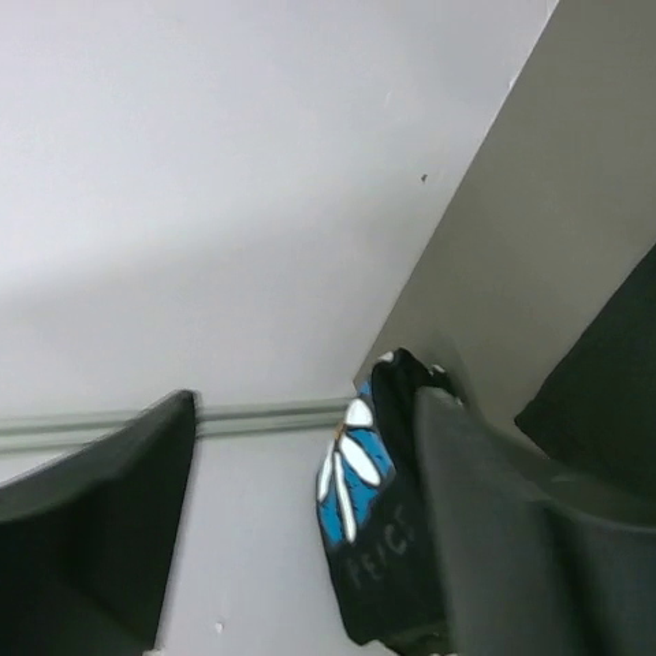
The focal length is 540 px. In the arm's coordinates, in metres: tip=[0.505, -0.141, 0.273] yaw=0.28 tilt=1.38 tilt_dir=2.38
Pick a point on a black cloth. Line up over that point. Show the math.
Black cloth: at (634, 410)
Where the gripper would land: right of the image
Gap right in the image ≈ -0.091 m
Gap up in the image ≈ -0.007 m
Image right, in the arm's axes = (cos(yaw), sin(yaw)) = (cos(0.28), sin(0.28)) = (0.961, 0.276)
Image up, in the arm's axes = (-sin(yaw), cos(yaw)) = (-0.276, 0.961)
Move = gap right × image right + gap up × image up = -0.091 × (0.961, 0.276) + (-0.007) × (-0.276, 0.961) = (-0.086, -0.032) m
Target = tip + move = (0.505, -0.141) + (-0.086, -0.032) = (0.419, -0.173) m
Length of the move = √((-0.086)² + (-0.032)²) = 0.092 m
Lined up to begin with (within 0.02 m)? 0.092 ≥ 0.02, so no
